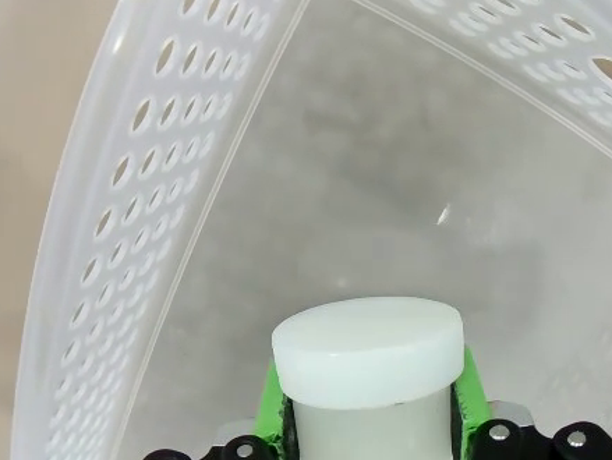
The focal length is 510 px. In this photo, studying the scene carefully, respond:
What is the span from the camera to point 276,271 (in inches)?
6.35

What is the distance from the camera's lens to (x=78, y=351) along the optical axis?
5.00 inches

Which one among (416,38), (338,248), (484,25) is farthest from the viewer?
(338,248)

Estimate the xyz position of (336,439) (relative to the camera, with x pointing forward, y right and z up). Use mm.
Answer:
(119, 7, -52)

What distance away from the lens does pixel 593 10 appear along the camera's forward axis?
0.068 meters

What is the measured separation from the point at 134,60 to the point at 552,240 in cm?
13.3

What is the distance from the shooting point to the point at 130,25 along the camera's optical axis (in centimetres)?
7.4

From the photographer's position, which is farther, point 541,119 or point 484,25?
point 541,119

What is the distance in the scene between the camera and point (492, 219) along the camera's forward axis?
0.149m

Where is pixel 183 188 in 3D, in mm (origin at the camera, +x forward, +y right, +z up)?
(148, -37, 12)

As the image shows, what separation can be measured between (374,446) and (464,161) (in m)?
0.085

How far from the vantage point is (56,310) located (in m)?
0.105

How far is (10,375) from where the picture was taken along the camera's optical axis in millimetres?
193

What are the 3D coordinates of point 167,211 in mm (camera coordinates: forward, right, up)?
(145, -41, 6)

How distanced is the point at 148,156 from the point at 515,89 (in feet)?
0.337

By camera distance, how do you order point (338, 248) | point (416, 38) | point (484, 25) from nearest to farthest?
point (484, 25)
point (416, 38)
point (338, 248)

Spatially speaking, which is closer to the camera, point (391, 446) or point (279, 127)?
point (391, 446)

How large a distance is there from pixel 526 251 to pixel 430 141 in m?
0.048

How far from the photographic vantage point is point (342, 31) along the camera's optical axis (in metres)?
0.135

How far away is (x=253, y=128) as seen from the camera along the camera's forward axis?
0.483ft

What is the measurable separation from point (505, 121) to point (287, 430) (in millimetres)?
106

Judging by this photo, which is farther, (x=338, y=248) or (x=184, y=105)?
(x=338, y=248)

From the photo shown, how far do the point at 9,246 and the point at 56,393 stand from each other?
7.5cm
